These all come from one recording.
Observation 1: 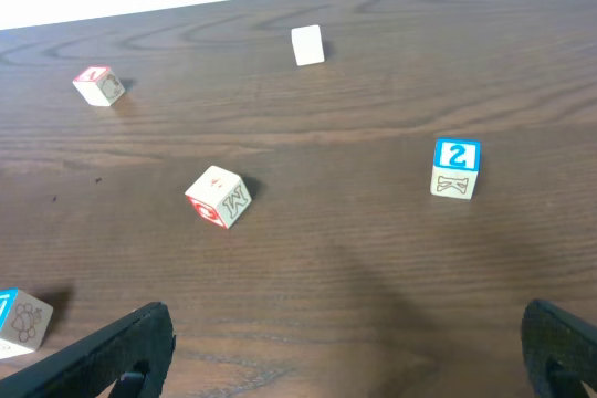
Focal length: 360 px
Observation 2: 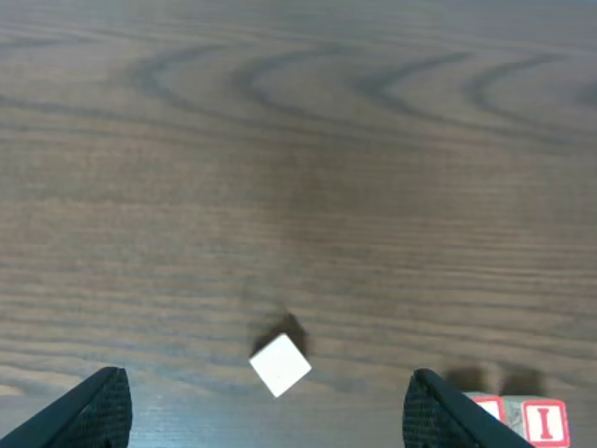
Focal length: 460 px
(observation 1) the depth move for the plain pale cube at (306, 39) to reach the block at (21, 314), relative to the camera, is closer
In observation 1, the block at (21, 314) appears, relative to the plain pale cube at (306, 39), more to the left.
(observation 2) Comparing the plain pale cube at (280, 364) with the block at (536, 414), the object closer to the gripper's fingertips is the plain pale cube.
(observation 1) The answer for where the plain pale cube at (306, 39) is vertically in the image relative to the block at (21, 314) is up.
